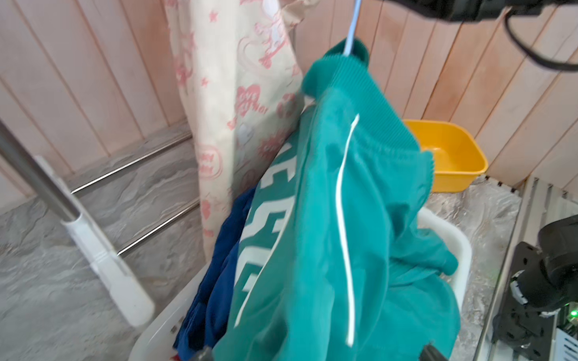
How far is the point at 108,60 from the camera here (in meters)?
0.547

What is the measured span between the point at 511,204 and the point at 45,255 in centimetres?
82.8

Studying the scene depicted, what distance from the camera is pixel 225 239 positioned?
299mm

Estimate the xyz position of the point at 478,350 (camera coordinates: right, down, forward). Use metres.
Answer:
(0.266, 0.223, 0.326)

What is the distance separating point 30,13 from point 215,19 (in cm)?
43.1

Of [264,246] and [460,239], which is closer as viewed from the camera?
[264,246]

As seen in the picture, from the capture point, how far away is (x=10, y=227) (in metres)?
0.465

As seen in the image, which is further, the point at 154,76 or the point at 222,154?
the point at 154,76

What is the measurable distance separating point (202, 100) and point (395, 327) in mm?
241

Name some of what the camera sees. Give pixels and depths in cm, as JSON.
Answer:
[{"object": "blue jacket", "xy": [222, 294], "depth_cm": 26.0}, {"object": "teal jacket", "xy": [312, 232], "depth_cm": 13.2}, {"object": "yellow tub", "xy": [447, 149], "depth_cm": 58.8}]

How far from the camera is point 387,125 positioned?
17.9 cm

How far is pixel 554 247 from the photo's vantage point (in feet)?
0.996

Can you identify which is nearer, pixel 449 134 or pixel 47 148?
pixel 47 148

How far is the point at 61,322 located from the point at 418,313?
0.442m

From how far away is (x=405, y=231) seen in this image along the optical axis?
0.738ft

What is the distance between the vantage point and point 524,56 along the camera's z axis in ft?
1.625

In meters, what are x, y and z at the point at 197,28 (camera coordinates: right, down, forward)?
(-0.062, -0.098, 0.204)

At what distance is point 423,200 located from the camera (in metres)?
0.202
